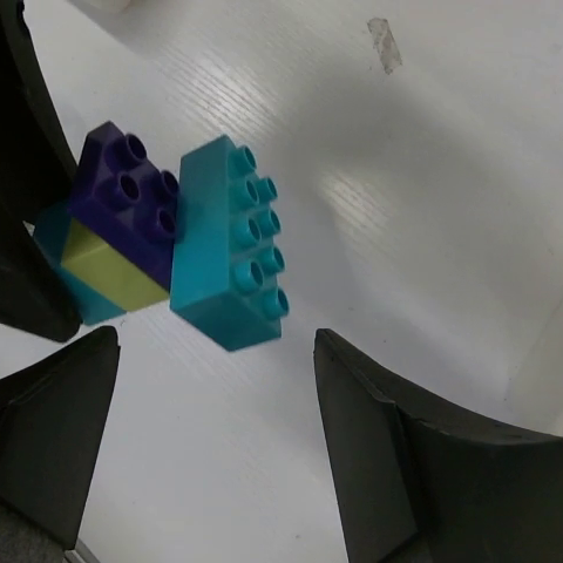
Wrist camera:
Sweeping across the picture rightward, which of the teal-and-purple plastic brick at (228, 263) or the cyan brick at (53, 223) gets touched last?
the teal-and-purple plastic brick
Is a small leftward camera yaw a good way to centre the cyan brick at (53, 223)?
yes
